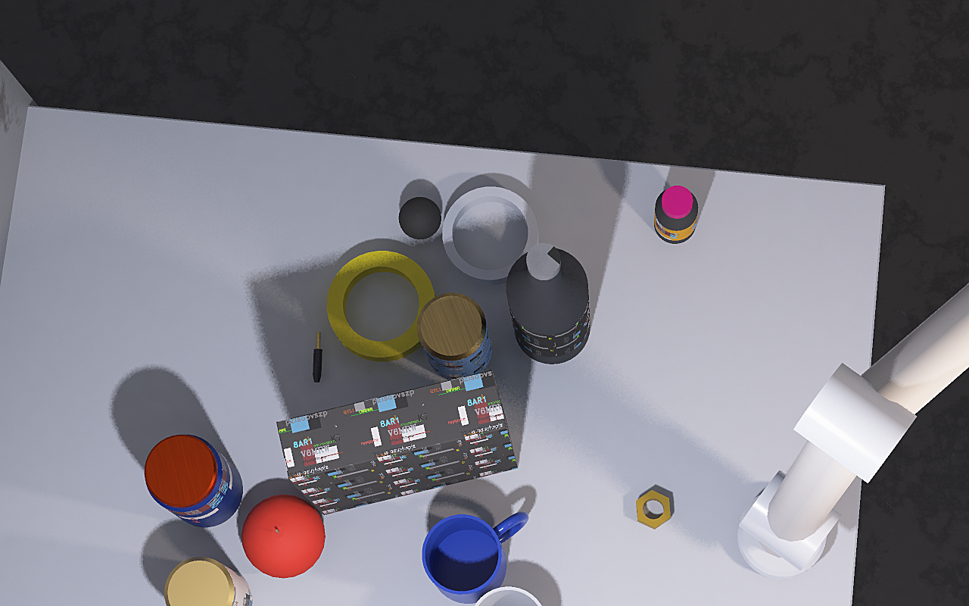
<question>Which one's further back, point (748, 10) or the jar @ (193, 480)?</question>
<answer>point (748, 10)</answer>
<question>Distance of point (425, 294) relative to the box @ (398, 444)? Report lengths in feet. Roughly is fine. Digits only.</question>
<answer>1</answer>
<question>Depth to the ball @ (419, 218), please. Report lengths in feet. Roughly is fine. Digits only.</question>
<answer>8</answer>
